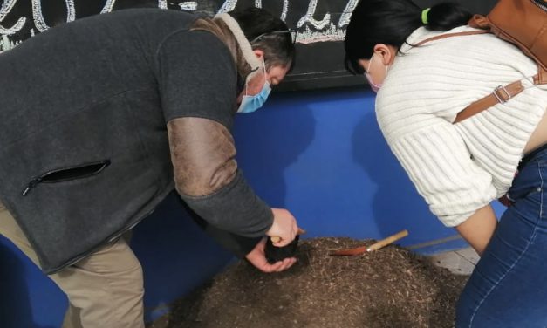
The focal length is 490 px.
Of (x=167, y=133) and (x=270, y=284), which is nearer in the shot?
(x=167, y=133)

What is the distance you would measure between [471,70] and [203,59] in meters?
0.61

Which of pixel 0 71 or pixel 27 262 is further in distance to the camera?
pixel 27 262

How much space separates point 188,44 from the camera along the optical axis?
44.5 inches

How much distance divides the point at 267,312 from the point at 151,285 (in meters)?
0.50

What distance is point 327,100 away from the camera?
6.62 ft

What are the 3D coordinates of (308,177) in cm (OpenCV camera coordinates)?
(15, 6, 215)

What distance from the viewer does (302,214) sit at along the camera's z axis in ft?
7.34

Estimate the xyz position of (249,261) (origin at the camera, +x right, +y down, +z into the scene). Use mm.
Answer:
(-94, 387, 1939)

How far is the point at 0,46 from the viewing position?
5.15 ft

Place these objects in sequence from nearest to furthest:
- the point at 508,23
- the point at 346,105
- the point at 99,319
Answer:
the point at 508,23
the point at 99,319
the point at 346,105

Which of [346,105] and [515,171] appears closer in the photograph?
[515,171]

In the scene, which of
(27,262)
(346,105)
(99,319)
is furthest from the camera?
(346,105)

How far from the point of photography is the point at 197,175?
112 centimetres

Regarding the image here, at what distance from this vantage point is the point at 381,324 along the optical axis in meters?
1.86

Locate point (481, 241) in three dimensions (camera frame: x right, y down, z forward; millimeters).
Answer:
(524, 195, 1231)

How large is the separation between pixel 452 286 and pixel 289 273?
0.74 meters

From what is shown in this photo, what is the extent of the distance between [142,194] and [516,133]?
921mm

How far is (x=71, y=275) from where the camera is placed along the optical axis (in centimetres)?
132

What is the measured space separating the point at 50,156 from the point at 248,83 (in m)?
0.56

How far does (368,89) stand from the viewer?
205 centimetres

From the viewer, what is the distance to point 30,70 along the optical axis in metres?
1.11

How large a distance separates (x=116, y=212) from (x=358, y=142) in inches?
46.9
